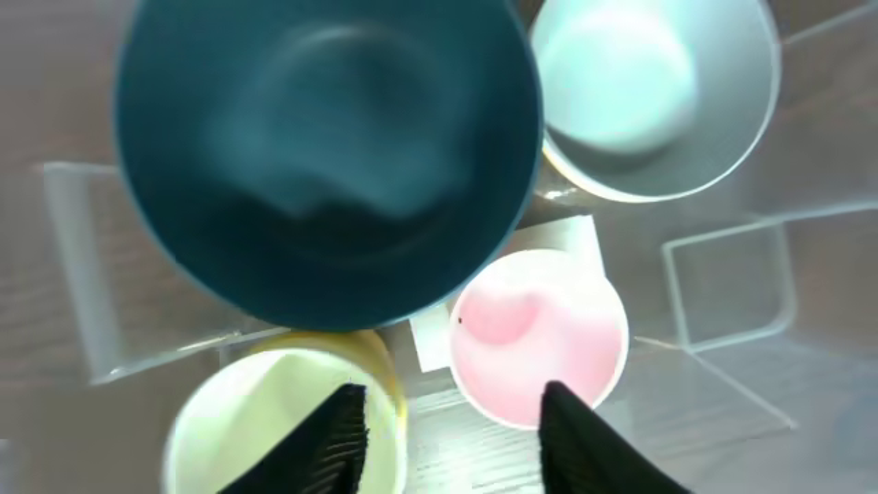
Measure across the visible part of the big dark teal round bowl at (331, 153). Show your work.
True size ≈ 16.0 cm
Edges: (121, 165), (535, 165)
Size in the image = 535 − 121 = 414 px
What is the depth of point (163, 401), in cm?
27.5
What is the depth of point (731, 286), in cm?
27.9
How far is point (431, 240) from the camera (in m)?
0.229
